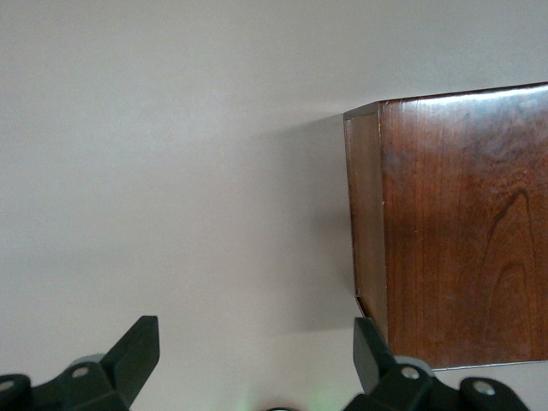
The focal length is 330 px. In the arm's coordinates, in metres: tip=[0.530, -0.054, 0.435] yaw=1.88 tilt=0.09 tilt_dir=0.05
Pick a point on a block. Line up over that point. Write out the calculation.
Block: pixel (448, 169)
Where the gripper would land: (276, 199)
Gap right in the image ≈ 0.200 m
Gap up in the image ≈ 0.065 m
Image right, in the arm's axes = (cos(yaw), sin(yaw)) = (cos(1.88), sin(1.88)) = (-0.304, 0.953)
Image up, in the arm's axes = (-sin(yaw), cos(yaw)) = (-0.953, -0.304)
Move = gap right · image right + gap up · image up = 0.200 · (-0.304, 0.953) + 0.065 · (-0.953, -0.304) = (-0.123, 0.171) m
Target = tip + move = (0.530, -0.054) + (-0.123, 0.171) = (0.407, 0.117) m
Length of the move = √((-0.123)² + 0.171²) = 0.211 m
Lined up before the move (within 0.02 m)? 0.211 ≥ 0.02, so no
